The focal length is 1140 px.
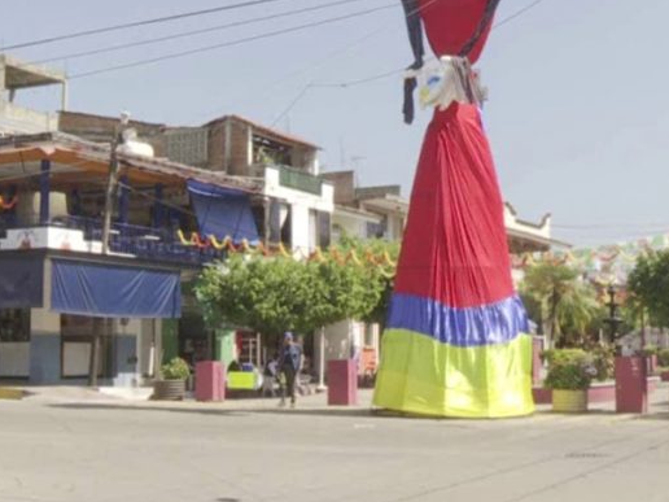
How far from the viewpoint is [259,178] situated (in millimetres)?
42672

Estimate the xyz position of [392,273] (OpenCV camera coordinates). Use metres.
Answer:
(1.92, 0.73, 38.00)

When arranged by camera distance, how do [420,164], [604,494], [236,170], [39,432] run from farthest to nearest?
1. [236,170]
2. [420,164]
3. [39,432]
4. [604,494]

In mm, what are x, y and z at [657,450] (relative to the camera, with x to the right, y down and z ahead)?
(4533, 2808, 15786)

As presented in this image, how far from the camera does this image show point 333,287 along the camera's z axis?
3107cm

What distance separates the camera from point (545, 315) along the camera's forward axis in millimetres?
51925

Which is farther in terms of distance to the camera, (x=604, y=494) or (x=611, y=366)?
(x=611, y=366)

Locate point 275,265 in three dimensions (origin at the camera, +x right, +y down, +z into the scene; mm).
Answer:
(-1566, 379, 30880)

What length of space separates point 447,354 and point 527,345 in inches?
75.7

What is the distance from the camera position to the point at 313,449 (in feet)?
55.7

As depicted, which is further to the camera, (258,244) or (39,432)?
(258,244)

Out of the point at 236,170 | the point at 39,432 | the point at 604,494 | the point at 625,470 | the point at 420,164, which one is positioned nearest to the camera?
the point at 604,494

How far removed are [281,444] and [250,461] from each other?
254 cm

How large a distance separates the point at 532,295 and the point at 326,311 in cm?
2149

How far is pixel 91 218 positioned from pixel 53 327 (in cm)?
356

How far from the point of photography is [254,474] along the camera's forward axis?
1393 cm

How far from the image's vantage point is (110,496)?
12019mm

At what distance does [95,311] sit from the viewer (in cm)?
3467

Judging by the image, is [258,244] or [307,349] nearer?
[258,244]

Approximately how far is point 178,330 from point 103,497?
30.1 metres

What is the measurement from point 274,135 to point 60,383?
14.6 m

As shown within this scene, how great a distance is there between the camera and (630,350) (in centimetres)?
5140

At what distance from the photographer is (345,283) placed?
31212mm
